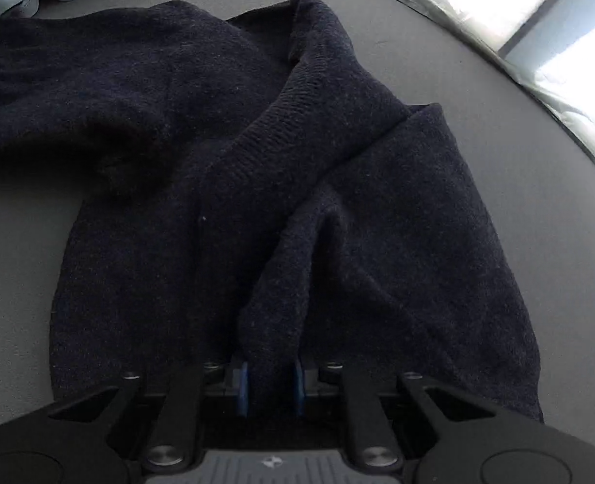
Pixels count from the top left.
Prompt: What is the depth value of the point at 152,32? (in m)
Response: 0.186

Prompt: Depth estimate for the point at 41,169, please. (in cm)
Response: 15.9

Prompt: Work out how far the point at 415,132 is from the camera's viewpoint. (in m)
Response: 0.180

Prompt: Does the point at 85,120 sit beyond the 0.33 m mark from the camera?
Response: no

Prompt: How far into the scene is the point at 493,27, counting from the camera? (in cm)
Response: 43.6

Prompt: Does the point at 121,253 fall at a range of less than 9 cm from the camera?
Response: no

